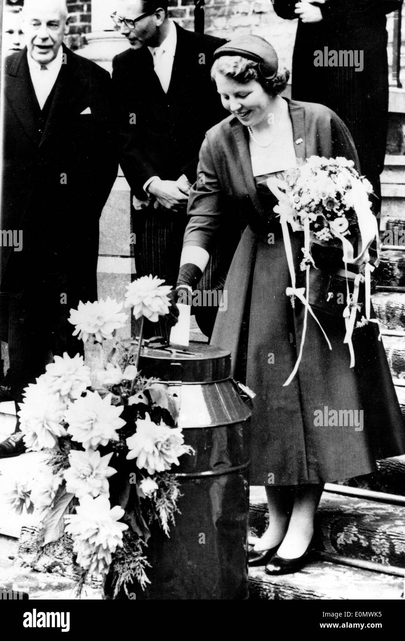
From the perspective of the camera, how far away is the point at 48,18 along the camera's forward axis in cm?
423

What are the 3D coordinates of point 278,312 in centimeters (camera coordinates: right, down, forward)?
(33, -4, 365)

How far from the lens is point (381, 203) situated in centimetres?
393

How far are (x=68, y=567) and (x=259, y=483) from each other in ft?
3.55

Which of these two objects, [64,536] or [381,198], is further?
[381,198]

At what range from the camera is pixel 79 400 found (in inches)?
123

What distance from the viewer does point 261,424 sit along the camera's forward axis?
364 centimetres

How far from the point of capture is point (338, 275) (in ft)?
11.8

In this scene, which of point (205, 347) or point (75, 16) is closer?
point (205, 347)

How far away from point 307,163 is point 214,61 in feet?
2.87

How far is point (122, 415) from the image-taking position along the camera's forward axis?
3273mm

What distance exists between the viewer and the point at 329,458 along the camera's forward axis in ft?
11.8

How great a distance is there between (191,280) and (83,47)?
1.42m

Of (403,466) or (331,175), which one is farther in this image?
(403,466)

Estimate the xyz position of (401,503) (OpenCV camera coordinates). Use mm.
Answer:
(932, 858, 3936)

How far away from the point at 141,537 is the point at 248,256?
50.9 inches

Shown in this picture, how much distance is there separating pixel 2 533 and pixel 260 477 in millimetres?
1541

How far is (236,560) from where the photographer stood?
3.36 m

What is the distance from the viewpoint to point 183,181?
13.6ft

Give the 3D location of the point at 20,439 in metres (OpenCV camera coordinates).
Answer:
(-0.98, 0.64, 4.52)

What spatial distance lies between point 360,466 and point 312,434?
0.81 ft
